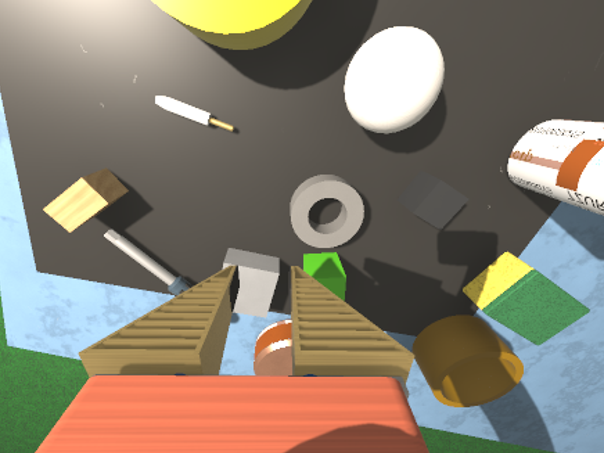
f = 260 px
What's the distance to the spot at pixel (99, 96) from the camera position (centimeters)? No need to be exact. ~18 centimeters
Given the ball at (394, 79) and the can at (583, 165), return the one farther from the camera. the can
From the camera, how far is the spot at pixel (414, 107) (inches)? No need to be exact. ~6 inches
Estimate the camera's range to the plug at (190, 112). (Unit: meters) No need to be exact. ~0.18 meters
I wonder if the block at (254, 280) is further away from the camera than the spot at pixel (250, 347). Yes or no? no
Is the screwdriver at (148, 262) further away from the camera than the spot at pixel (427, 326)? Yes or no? no
